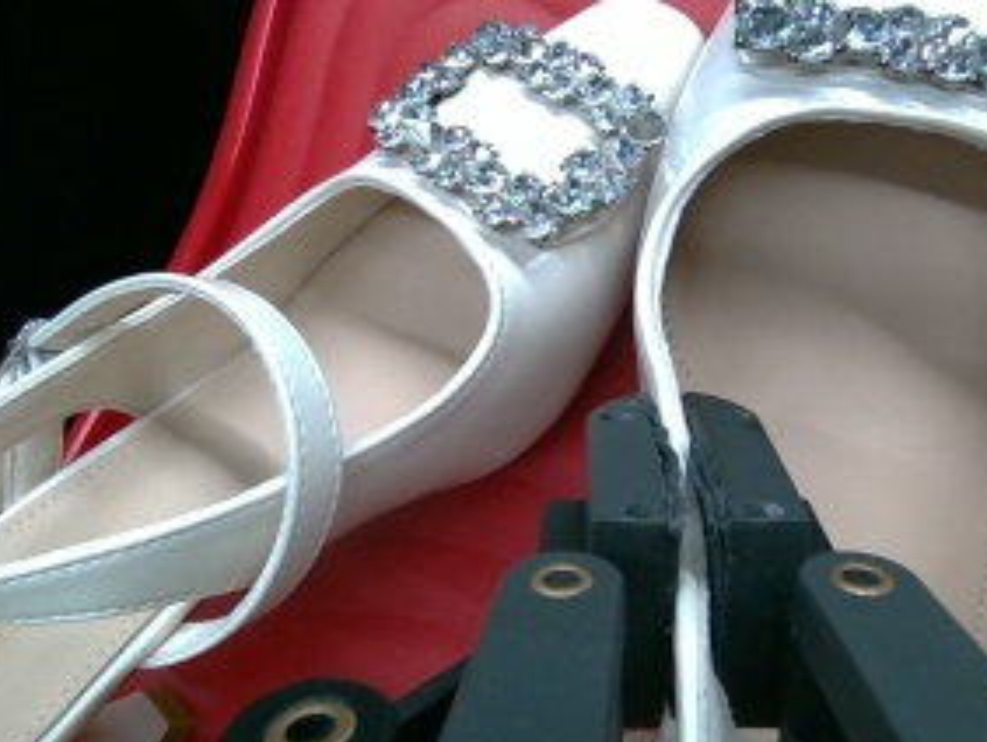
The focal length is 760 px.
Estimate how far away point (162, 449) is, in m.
0.162
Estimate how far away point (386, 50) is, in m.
0.217
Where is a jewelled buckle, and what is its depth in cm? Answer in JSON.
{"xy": [526, 204], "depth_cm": 13.9}
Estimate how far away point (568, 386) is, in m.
0.159
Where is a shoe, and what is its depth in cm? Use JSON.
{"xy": [421, 292], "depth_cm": 17.2}
